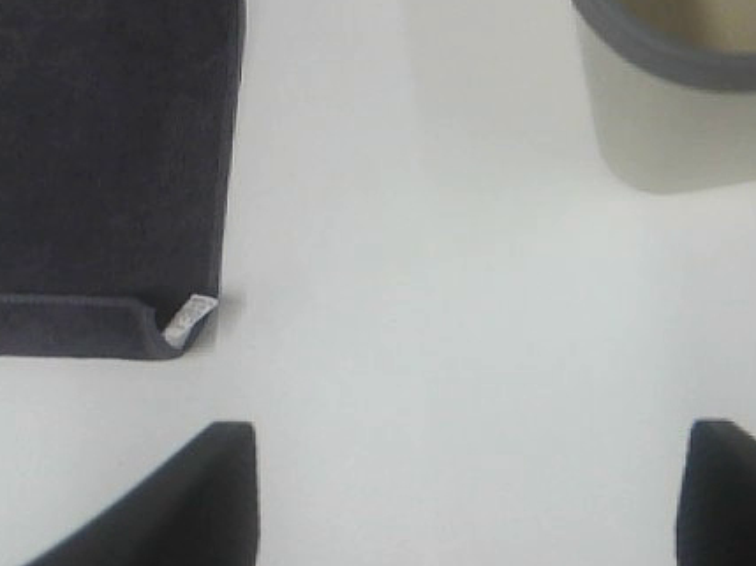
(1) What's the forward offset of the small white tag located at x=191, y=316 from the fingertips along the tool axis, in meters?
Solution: The small white tag located at x=191, y=316 is 0.30 m ahead.
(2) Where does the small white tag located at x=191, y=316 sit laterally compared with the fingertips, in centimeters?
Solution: It comes to 13 cm to the left.
